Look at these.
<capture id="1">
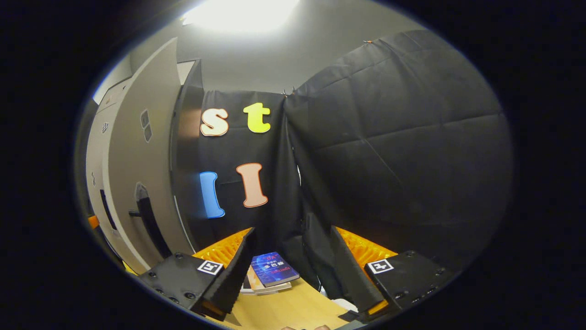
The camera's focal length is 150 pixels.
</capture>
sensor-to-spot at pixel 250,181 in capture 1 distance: 87.4 centimeters
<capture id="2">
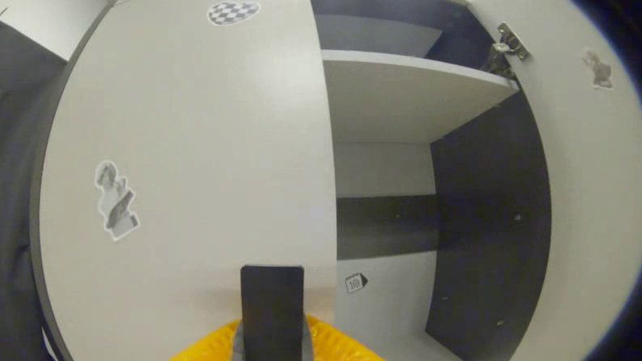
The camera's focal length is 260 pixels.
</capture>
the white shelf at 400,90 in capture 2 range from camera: 25.5 centimeters
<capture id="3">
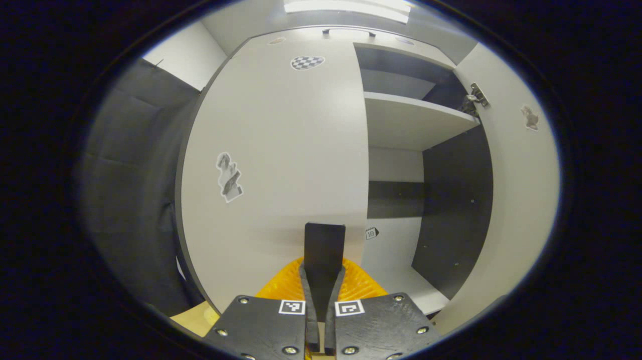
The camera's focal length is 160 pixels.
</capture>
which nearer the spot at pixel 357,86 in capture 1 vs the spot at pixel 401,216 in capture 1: the spot at pixel 401,216 in capture 1
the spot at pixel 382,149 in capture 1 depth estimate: 47.6 centimeters
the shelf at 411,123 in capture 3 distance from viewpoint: 23.9 centimeters
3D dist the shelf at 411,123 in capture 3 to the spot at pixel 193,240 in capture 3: 42.5 centimeters
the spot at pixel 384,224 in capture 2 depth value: 43.6 centimeters
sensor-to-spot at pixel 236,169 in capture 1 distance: 83.5 centimeters
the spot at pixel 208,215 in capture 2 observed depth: 14.8 centimeters
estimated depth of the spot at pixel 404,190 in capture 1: 40.7 centimeters
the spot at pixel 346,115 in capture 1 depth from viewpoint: 60.5 centimeters
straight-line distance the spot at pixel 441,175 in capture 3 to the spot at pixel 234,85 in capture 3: 48.6 centimeters
